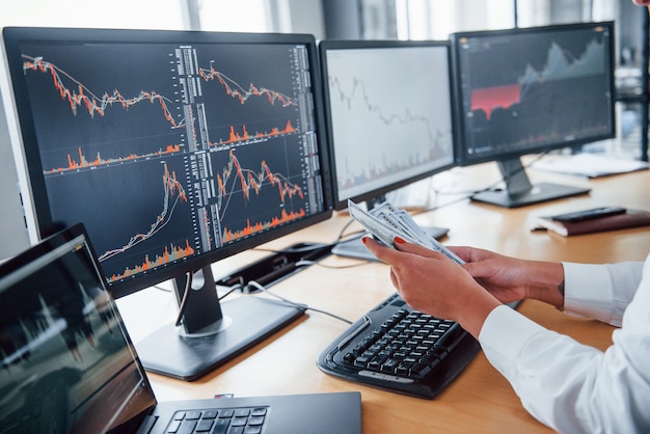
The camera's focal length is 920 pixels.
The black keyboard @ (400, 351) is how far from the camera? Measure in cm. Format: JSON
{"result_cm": 130.1}
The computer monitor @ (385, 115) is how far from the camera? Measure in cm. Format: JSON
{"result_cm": 182.8}
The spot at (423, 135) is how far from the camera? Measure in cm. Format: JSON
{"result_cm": 195.9}
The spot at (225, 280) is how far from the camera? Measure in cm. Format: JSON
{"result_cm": 169.4}
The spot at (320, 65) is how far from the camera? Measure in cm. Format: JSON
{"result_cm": 161.9}
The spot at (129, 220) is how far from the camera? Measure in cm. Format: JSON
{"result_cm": 128.0}
